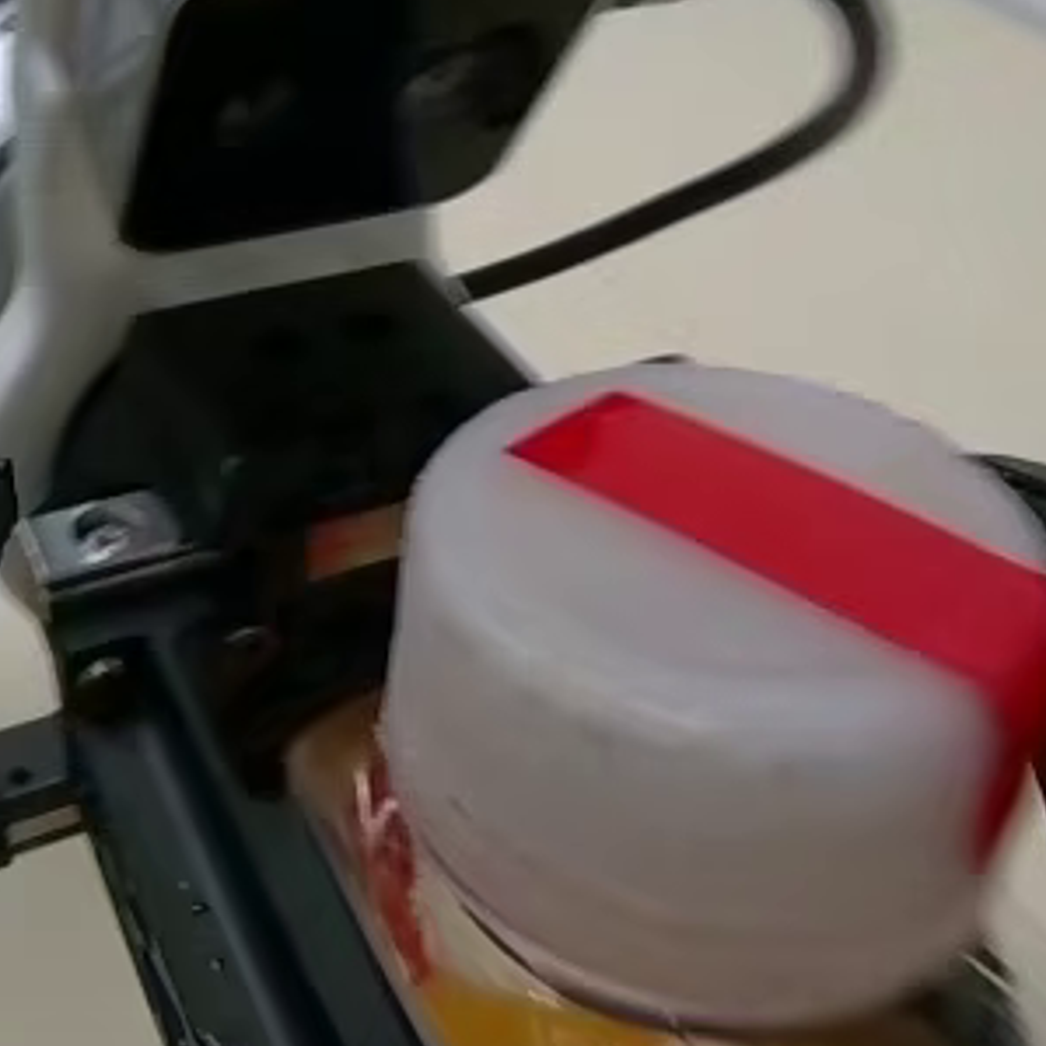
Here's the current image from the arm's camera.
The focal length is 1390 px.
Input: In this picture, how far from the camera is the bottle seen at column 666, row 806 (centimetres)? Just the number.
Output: 7.2
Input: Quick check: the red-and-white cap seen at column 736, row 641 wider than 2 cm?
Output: yes
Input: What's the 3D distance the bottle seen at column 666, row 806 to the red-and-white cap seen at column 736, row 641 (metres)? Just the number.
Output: 0.009
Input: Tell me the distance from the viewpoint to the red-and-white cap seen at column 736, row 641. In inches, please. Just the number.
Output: 2.9
